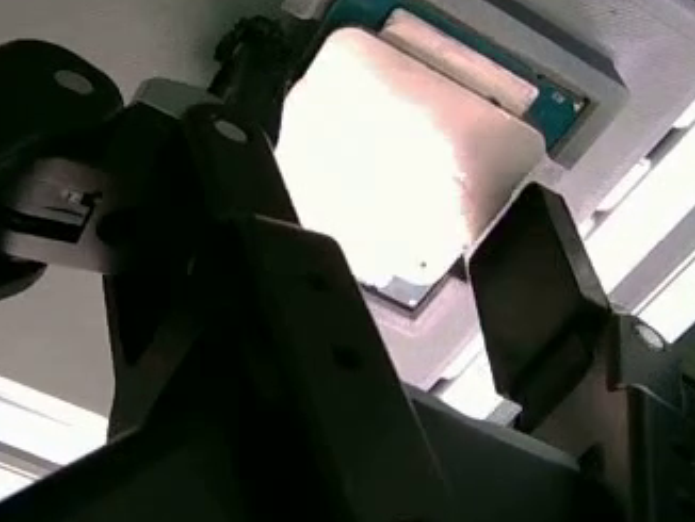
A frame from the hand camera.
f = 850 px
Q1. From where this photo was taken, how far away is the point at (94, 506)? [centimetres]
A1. 6.6 cm or so.

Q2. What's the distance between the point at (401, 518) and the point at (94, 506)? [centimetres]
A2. approx 2.4 cm

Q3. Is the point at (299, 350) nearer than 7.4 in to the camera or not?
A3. yes

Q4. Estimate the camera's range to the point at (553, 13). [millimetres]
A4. I'd say 144 mm.

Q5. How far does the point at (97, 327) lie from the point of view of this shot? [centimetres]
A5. The camera is 18.9 cm from the point at (97, 327).

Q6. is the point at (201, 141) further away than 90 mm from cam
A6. yes

